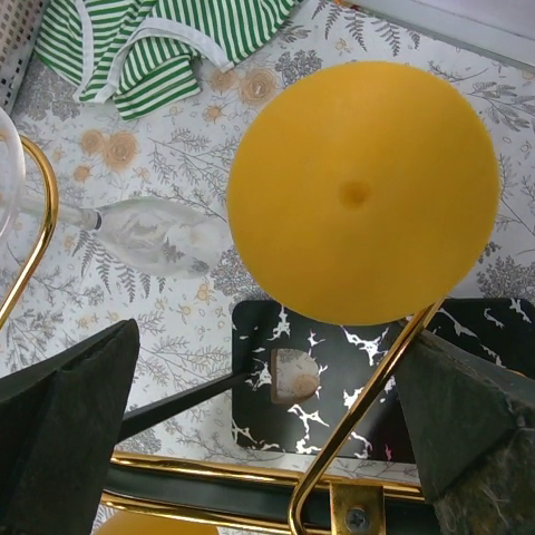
<question>Straight-line distance, gripper fingertips to the green striped cloth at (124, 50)? Answer in a sentence.</question>
<answer>Distance from the claw tips to the green striped cloth is estimated at 44.2 centimeters.</answer>
